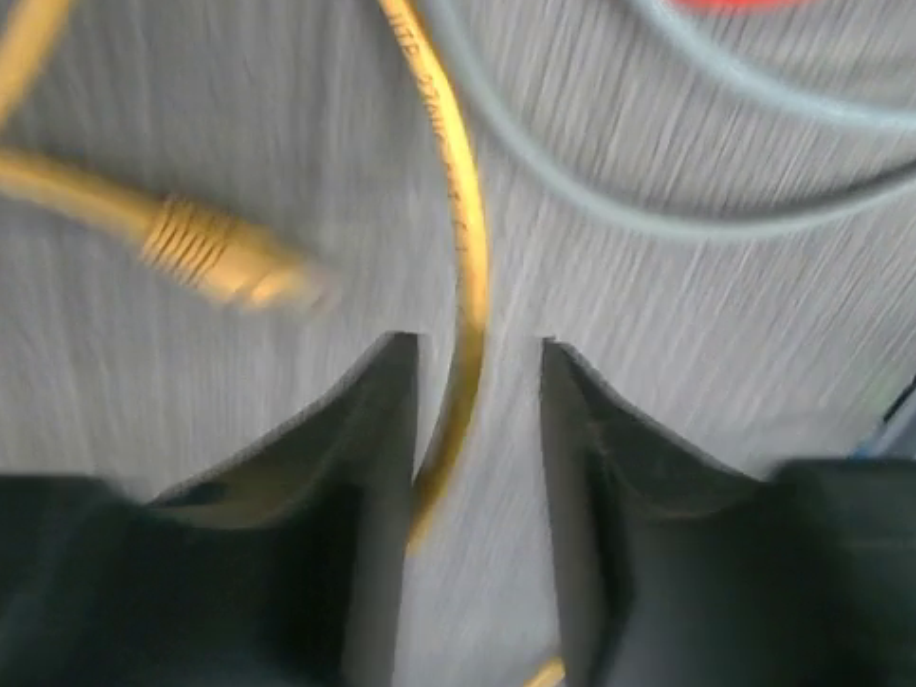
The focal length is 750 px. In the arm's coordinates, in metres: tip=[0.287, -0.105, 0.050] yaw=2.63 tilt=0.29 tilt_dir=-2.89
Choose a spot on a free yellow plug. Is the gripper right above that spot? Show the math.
Free yellow plug: pixel (209, 249)
Spot straight below the gripper: (443, 231)
Gap right in the picture ≈ -0.052 m
Gap up in the picture ≈ 0.009 m, ignoring height (the point only appears below the landing spot because of the viewpoint)
Picture right, in the arm's axes = (cos(yaw), sin(yaw)) = (cos(2.63), sin(2.63)) = (-0.872, 0.490)
Picture up, in the arm's axes = (-sin(yaw), cos(yaw)) = (-0.490, -0.872)
Move = gap right * picture right + gap up * picture up = -0.052 * (-0.872, 0.490) + 0.009 * (-0.490, -0.872) = (0.041, -0.033) m
New position = tip + move = (0.287, -0.105) + (0.041, -0.033) = (0.328, -0.138) m
Length of the move = sqrt(0.041^2 + (-0.033)^2) = 0.053 m
Lined up (within 0.02 m)? 0.053 >= 0.02, so no
